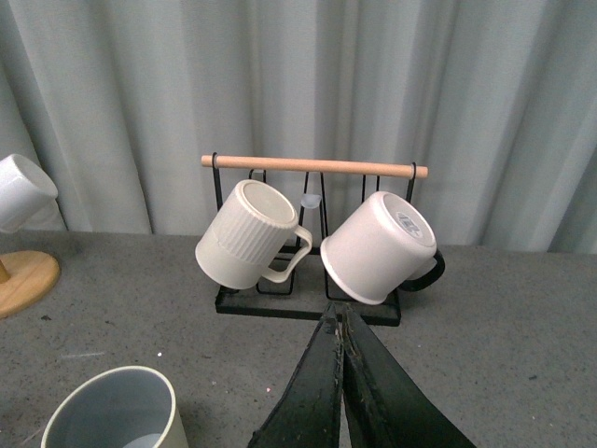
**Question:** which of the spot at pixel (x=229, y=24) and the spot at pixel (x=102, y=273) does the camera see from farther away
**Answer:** the spot at pixel (x=102, y=273)

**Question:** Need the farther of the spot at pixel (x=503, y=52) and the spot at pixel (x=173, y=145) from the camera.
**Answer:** the spot at pixel (x=173, y=145)

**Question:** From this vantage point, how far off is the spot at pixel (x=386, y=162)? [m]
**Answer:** 0.528 meters

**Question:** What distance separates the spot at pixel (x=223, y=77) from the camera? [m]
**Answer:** 0.468 meters

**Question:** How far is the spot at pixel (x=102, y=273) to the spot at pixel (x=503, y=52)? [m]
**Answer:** 0.598 meters

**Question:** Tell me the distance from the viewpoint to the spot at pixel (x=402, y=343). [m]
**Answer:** 0.422 meters

